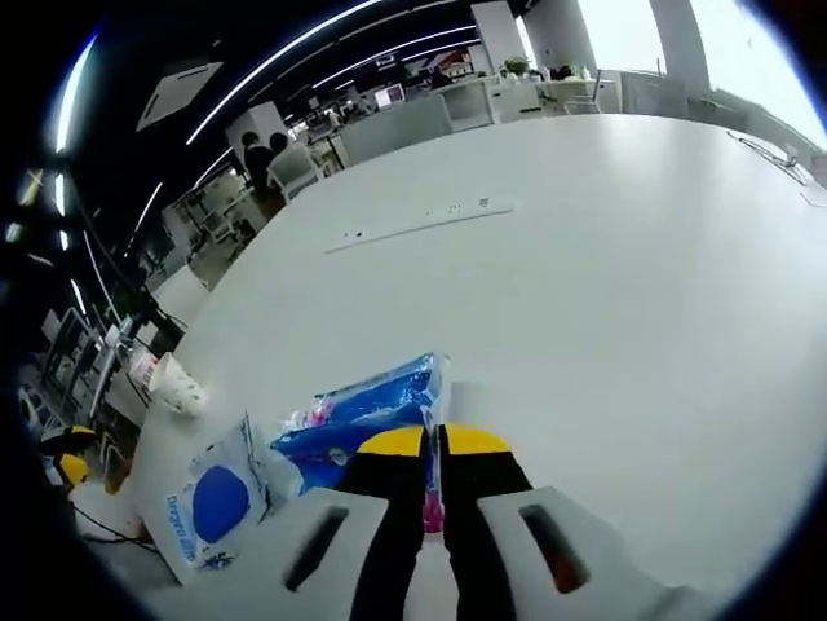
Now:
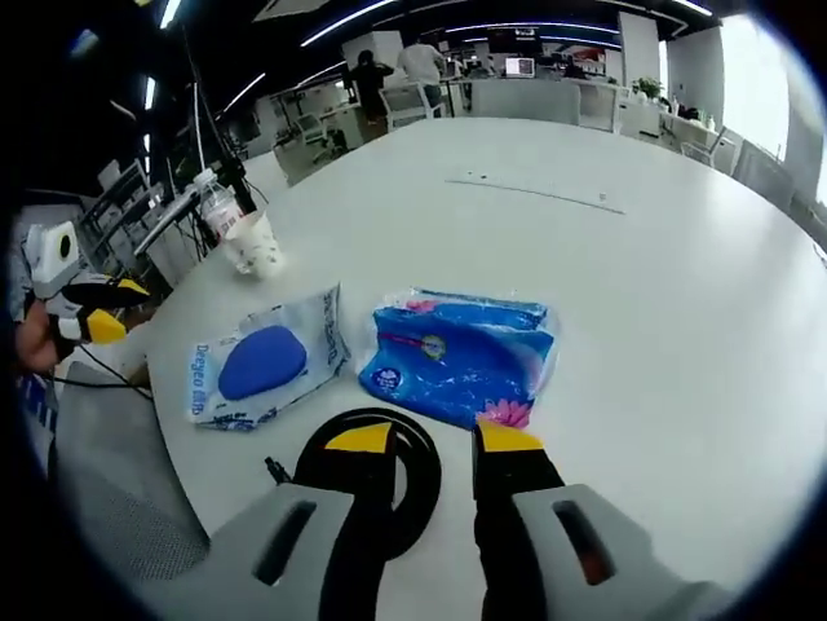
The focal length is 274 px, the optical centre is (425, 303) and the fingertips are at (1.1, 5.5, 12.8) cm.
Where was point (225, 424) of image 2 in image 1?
[215, 565]
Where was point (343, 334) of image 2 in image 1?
[261, 463]
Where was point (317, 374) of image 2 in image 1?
[258, 506]
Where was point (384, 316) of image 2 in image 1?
[279, 446]
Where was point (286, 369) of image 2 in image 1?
[237, 505]
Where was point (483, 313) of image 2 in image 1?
[373, 397]
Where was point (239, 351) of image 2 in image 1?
[198, 496]
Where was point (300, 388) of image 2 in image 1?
[251, 521]
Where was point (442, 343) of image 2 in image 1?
[343, 451]
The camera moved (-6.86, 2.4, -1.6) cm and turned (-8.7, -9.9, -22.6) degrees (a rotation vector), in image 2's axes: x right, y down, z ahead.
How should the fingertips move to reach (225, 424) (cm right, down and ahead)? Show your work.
Same point in image 1: (215, 565)
Lens distortion: too large to triangulate
Estimated depth ≈ 18.2 cm
Right of the camera ≈ -18.4 cm
Down from the camera ≈ 11.2 cm
From the fingertips = (right, down, depth) - fingertips = (-18.4, 11.2, 18.2) - (1.1, 5.5, 12.8) = (-19.5, 5.7, 5.4) cm
Would closing now pinch that exact spot? no
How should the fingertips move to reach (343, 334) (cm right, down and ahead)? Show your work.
Same point in image 1: (261, 463)
Lens distortion: too large to triangulate
Estimated depth ≈ 24.0 cm
Right of the camera ≈ -7.5 cm
Down from the camera ≈ 2.9 cm
From the fingertips = (right, down, depth) - fingertips = (-7.5, 2.9, 24.0) - (1.1, 5.5, 12.8) = (-8.6, -2.6, 11.2) cm
Would closing now pinch that exact spot? no
